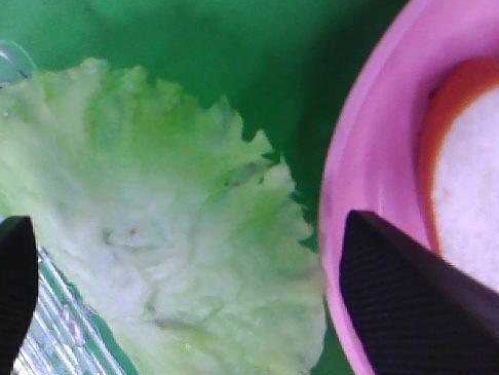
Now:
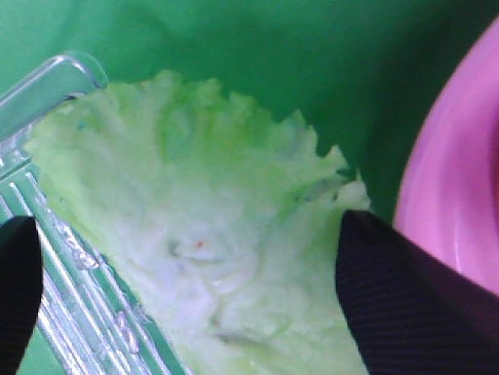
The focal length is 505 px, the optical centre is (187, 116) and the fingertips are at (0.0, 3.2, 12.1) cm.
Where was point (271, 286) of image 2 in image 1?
[203, 269]
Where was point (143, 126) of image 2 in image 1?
[71, 115]
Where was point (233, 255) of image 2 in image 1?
[166, 240]
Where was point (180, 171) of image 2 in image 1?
[110, 159]
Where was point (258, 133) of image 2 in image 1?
[186, 119]
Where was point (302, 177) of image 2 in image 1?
[230, 162]
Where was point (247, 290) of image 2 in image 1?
[181, 275]
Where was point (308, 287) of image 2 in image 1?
[239, 268]
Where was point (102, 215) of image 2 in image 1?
[35, 207]
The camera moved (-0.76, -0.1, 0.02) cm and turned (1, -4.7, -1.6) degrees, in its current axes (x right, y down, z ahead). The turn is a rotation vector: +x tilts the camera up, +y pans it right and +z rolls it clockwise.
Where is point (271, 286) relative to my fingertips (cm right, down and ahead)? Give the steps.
Match in image 1: (203, 269)
Lens distortion: small
Without the rotation = (203, 269) rotated by (-1, 4.7, 1.6) degrees = (240, 281)
Shift in x = 240 - 271 = -31 px
Pixels from centre = 240 - 187 = 53 px
Depth = (focal length * move right - pixels from centre * move ahead) / shift = (505 * (-0.76) - 53 * 0.02) / (-31) = (-383.8 - 1.06) / (-31) = -384.86 / (-31) = 12.4 cm
Right of the camera = (x - centre x) * depth / focal length = (271 - 187) * 12.4 / 505 = 2.1 cm
Down from the camera = (y - centre y) * depth / focal length = (286 - 116) * 12.4 / 505 = 4.2 cm
From the fingertips = (right, down, depth) - fingertips = (2.1, 4.2, 12.4) - (0.0, 3.2, 12.1) = (2.1, 1.0, 0.3) cm
Between the fingers? maybe
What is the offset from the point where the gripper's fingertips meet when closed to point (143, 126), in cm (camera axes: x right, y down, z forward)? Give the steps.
Match in image 1: (71, 115)
Lens distortion: small
Without the rotation = (71, 115) rotated by (-1, 4.7, 1.6) degrees = (114, 121)
Shift in x = 114 - 143 = -29 px
Pixels from centre = 114 - 187 = -73 px
Depth = (focal length * move right - pixels from centre * move ahead) / shift = (505 * (-0.76) - (-73) * 0.02) / (-29) = (-383.8 - (-1.46)) / (-29) = -382.34 / (-29) = 13.2 cm
Right of the camera = (x - centre x) * depth / focal length = (143 - 187) * 13.2 / 505 = -1.2 cm
Down from the camera = (y - centre y) * depth / focal length = (126 - 116) * 13.2 / 505 = 0.3 cm
From the fingertips = (right, down, depth) - fingertips = (-1.2, 0.3, 13.2) - (0.0, 3.2, 12.1) = (-1.2, -2.9, 1.1) cm
Between the fingers? no
